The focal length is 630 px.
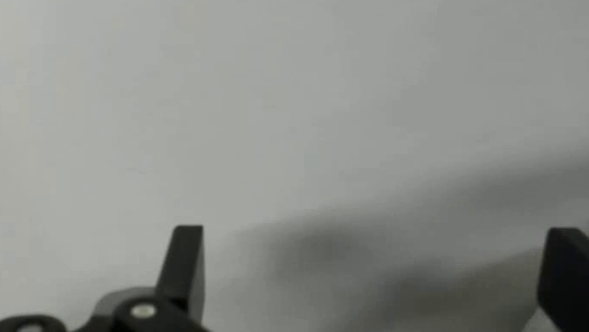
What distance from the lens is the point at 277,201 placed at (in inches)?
7.44

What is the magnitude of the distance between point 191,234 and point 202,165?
4.0cm

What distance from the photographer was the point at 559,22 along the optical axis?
0.169m

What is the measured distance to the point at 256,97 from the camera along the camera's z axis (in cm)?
17.7

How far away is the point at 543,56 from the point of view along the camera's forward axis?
17.3 centimetres

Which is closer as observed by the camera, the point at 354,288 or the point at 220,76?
the point at 220,76

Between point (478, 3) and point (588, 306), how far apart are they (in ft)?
0.259

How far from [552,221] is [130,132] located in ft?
0.415

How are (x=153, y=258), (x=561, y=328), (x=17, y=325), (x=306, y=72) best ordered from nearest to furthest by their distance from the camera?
(x=17, y=325)
(x=561, y=328)
(x=306, y=72)
(x=153, y=258)

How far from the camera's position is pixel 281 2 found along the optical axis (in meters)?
0.167

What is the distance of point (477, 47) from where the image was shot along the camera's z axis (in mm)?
172

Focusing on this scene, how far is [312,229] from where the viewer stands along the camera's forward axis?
0.631 ft

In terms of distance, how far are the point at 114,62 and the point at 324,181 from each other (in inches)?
2.71

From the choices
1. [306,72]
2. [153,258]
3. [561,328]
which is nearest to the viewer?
[561,328]

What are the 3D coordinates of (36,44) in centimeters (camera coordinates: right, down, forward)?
(-7.1, -3.4, 17.1)

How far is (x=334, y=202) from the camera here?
0.189 m

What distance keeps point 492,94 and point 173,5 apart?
0.295 ft

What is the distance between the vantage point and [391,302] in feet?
0.664

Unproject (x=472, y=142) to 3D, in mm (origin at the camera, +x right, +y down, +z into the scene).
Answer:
(50, -7, 182)

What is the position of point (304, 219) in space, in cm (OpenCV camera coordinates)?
(0.3, 1.6, 19.1)

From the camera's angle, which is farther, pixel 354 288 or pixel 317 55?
pixel 354 288

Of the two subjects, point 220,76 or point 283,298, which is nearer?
point 220,76

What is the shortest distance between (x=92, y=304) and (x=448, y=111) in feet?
0.418
